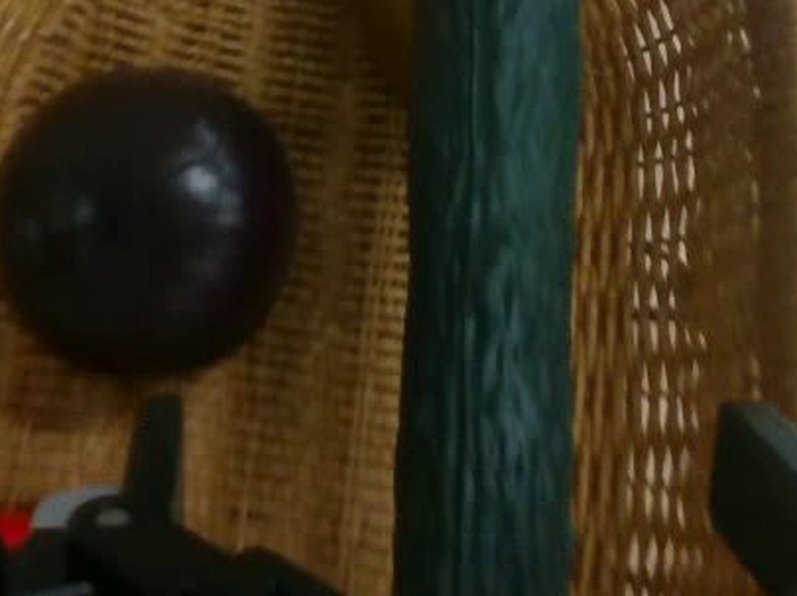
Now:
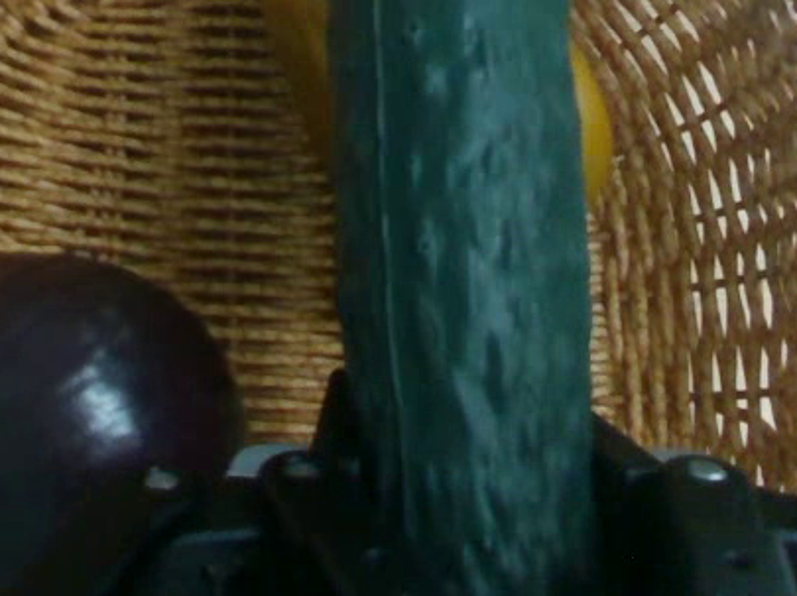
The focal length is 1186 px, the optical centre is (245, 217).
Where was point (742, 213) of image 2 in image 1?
[680, 109]
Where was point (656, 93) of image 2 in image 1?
[627, 23]
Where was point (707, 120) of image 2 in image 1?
[662, 43]
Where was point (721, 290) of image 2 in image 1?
[657, 166]
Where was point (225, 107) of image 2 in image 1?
[300, 8]
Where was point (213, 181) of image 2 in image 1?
[285, 61]
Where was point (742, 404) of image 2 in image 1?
[663, 246]
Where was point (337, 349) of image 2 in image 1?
[365, 194]
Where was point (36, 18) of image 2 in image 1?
out of view
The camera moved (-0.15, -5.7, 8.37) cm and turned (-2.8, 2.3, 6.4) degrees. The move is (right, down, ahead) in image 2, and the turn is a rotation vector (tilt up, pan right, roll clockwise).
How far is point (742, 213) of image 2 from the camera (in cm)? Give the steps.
Match in image 1: (680, 109)
Lens distortion: small
Corrected for the turn = (680, 109) rotated by (2.8, -2.3, -6.4) degrees = (612, 7)
Disparity in y = 7 - 213 = -206 px
Pixels from centre = 7 - 217 = -210 px
Depth = (focal length * move down - pixels from centre * move ahead) / disparity = (1186 * (-5.7) - (-210) * 8.37) / (-206) = (-6760.2 - (-1757.7)) / (-206) = -5002.5 / (-206) = 24.3 cm
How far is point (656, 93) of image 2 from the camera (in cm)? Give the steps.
Match in image 1: (627, 23)
Lens distortion: small
Corrected for the turn = (627, 23) rotated by (2.8, -2.3, -6.4) degrees = (552, -73)
Disparity in y = -73 - 93 = -166 px
Pixels from centre = -73 - 217 = -290 px
Depth = (focal length * move down - pixels from centre * move ahead) / disparity = (1186 * (-5.7) - (-290) * 8.37) / (-166) = (-6760.2 - (-2427.3)) / (-166) = -4332.9 / (-166) = 26.1 cm
